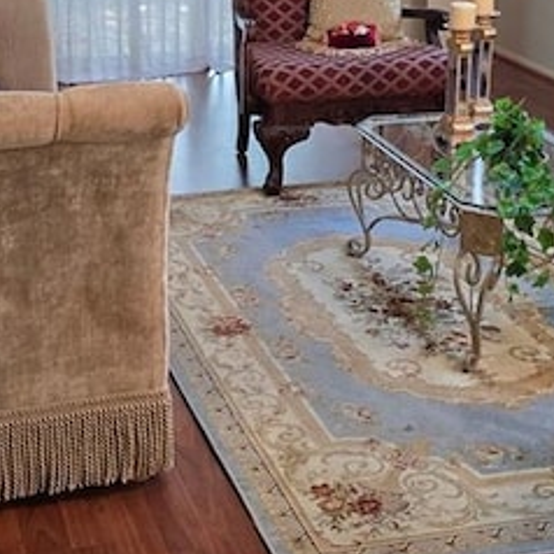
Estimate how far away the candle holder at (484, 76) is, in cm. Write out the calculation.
Endpoints: (486, 15), (483, 127)
Real span ≈ 35.9 cm
Span in the image = √((486 − 483)² + (127 − 15)²) = 112 px
Focal length ≈ 1250 px
Depth = focal length × real span ÷ span in the image = 1250 × 35.9 ÷ 112 = 400.7 cm
